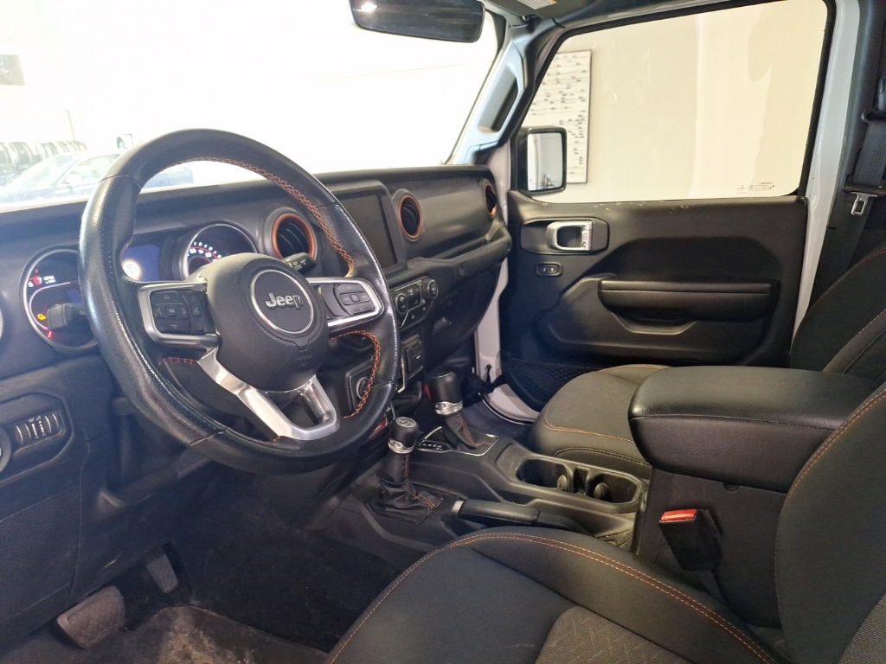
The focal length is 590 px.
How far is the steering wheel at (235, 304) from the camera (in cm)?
64.5
